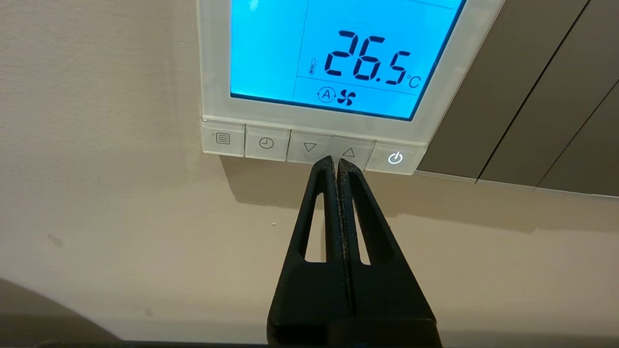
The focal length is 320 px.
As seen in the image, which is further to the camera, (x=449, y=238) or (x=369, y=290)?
(x=449, y=238)

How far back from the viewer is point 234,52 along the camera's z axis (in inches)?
3.73

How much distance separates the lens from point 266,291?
0.739ft

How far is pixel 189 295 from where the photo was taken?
0.225 m

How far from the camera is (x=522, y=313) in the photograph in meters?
0.266

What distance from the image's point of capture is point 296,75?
0.101 metres

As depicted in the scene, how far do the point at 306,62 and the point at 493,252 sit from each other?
180 millimetres

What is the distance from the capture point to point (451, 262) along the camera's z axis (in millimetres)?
208

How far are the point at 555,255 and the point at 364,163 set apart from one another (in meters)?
0.174

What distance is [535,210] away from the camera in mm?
175

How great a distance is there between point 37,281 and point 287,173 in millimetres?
191

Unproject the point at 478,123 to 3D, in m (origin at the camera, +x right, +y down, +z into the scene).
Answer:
(0.064, -0.021, 0.118)

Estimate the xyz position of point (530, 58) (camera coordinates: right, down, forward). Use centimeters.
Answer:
(7.3, -4.0, 10.3)

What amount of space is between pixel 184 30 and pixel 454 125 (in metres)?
0.102

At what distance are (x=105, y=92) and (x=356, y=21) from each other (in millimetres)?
96

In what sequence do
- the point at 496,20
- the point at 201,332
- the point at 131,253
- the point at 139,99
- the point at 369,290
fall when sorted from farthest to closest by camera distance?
the point at 201,332 > the point at 131,253 > the point at 139,99 > the point at 496,20 > the point at 369,290

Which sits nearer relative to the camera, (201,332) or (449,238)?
(449,238)

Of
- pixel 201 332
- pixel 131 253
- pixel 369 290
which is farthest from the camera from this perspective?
pixel 201 332

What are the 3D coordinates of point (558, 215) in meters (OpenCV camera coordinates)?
(0.143, 0.021, 0.179)

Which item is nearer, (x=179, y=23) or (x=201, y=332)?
(x=179, y=23)

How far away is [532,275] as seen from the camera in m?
0.224

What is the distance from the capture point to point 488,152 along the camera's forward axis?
126mm

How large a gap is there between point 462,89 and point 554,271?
19.2 centimetres
